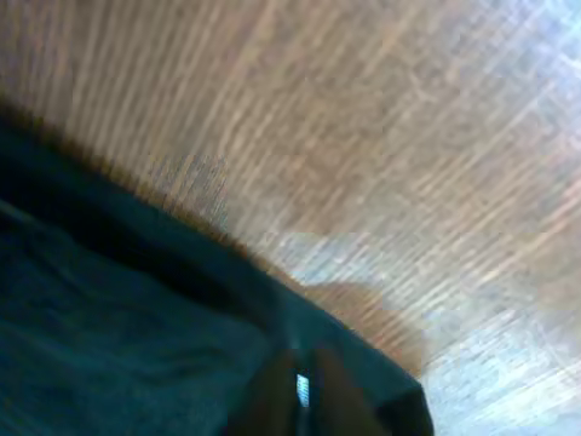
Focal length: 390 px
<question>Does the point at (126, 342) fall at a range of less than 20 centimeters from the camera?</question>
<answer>Yes.</answer>
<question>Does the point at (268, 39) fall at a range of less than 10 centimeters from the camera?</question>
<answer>Yes.</answer>
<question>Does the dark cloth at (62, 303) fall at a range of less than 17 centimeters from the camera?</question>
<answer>Yes.</answer>
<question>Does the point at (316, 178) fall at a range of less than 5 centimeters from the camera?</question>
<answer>No.</answer>
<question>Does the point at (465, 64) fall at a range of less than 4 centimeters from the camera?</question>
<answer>No.</answer>
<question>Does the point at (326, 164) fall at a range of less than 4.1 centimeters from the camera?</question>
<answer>No.</answer>
